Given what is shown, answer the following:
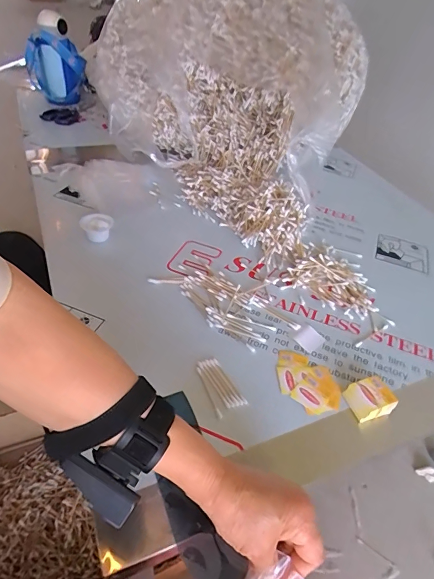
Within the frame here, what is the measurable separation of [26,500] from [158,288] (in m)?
0.488

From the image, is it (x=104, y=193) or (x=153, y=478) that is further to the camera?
(x=104, y=193)

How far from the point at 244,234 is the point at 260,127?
12.11 inches

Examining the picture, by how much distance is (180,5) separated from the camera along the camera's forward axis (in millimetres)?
789

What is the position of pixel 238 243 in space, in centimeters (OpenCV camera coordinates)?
(3.9, -8.1, 68.5)

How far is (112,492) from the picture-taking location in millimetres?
301

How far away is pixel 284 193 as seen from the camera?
0.713 m

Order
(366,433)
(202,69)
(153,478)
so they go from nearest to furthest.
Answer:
(153,478)
(366,433)
(202,69)

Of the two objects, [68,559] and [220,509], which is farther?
[68,559]

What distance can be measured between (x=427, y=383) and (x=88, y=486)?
1.384ft

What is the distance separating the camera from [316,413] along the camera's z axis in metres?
0.451

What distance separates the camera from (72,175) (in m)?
0.772

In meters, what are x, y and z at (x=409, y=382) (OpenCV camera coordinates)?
(0.252, 0.122, 0.503)

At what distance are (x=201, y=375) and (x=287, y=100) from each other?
1.867 ft

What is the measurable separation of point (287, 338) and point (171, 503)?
25.9 cm

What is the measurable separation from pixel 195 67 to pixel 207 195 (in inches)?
11.71

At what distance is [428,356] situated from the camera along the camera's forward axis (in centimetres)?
54.2

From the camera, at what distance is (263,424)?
0.438m

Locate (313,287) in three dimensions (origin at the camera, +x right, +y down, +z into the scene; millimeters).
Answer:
(155, -4, 614)

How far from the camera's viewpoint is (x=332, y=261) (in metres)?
0.631

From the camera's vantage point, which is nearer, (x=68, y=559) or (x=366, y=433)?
(x=366, y=433)

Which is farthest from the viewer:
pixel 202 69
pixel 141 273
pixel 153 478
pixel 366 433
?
pixel 202 69

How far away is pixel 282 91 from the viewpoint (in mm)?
750
